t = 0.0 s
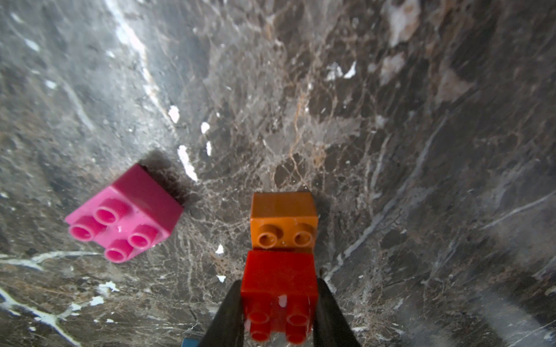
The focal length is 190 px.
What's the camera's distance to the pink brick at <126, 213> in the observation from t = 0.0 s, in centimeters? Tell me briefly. Roughly 8.4 cm from the viewpoint.
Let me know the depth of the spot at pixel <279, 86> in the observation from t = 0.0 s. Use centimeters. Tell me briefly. 8.0 cm or so.
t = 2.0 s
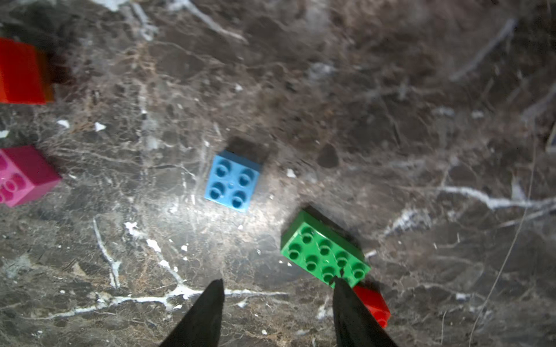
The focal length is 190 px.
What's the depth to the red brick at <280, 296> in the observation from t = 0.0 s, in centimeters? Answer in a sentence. It's roughly 8.0 cm from the lens.
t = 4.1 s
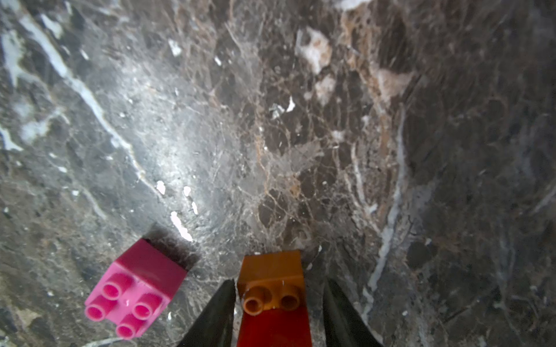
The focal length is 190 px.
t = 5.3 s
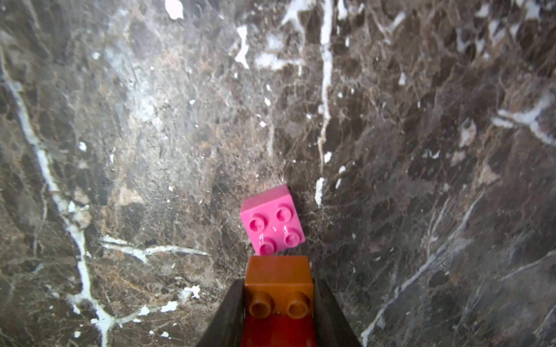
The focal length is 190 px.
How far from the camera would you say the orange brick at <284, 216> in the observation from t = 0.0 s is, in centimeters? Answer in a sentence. Its depth is about 8.9 cm.
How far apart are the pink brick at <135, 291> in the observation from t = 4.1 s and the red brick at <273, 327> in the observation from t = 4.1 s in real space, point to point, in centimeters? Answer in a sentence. It's about 6.8 cm.
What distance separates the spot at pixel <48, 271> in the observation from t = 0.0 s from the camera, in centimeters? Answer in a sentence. The camera is 13.0 cm from the spot at pixel <48, 271> in the observation from t = 0.0 s.
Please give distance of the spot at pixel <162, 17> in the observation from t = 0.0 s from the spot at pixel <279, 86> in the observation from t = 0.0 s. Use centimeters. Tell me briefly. Roughly 4.6 cm in a straight line.
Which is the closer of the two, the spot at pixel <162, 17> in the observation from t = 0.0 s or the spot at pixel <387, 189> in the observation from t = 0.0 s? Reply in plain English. The spot at pixel <162, 17> in the observation from t = 0.0 s.
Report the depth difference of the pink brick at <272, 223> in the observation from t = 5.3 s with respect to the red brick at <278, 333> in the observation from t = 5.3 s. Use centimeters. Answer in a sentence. I'd say 3.3 cm.
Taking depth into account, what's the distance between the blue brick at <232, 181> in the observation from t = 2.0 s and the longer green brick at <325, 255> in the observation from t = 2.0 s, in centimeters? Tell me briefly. Approximately 8.5 cm.
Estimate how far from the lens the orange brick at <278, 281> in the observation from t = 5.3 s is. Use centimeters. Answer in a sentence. It's 8.7 cm away.
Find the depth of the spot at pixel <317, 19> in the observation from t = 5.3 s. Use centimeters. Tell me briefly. Around 10.5 cm.
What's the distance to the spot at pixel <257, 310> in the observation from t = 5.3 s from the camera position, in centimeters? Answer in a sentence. That's 8.6 cm.
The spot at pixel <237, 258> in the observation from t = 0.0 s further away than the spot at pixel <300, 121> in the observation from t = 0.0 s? Yes.
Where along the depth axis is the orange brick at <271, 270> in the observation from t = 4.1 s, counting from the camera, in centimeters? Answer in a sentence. The camera is 9.5 cm from the orange brick at <271, 270> in the observation from t = 4.1 s.
